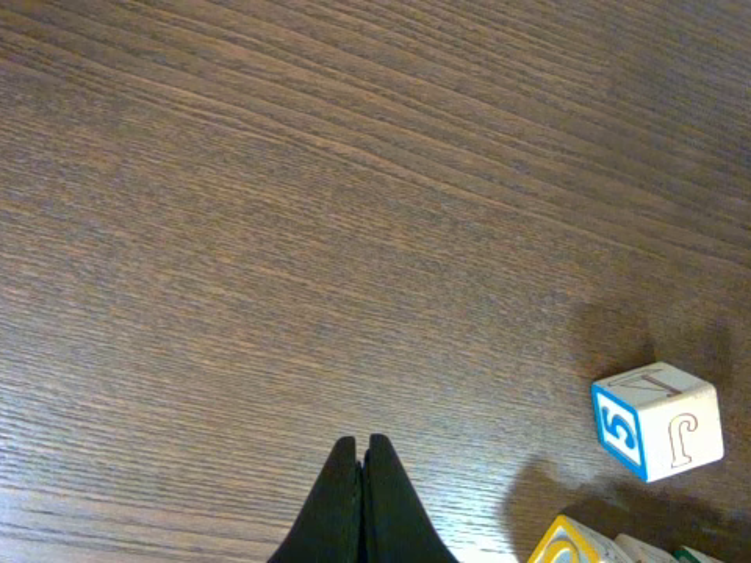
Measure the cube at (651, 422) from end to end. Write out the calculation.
Actual size ≈ 4.5 cm
Endpoints: (599, 439), (717, 402)
Size in the image = √((717 − 599)² + (439 − 402)²) = 124 px
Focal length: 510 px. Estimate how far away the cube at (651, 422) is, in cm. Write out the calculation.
Depth = focal length × actual size ÷ size in the image = 510 × 4.5 ÷ 124 = 18.5 cm
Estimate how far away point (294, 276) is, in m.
0.18
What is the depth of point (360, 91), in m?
0.18
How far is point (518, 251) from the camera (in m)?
0.19
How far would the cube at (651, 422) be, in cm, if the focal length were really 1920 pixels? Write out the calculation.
Depth = focal length × actual size ÷ size in the image = 1920 × 4.5 ÷ 124 = 69.7 cm
